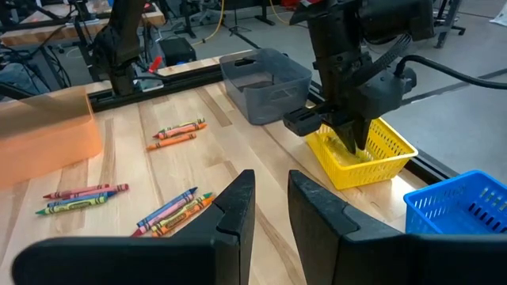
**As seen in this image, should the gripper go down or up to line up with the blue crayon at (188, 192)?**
down

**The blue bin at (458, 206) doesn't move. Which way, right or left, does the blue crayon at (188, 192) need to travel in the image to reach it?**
right

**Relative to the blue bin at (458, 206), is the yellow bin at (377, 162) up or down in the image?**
up

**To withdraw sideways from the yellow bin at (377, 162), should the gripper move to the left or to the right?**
left

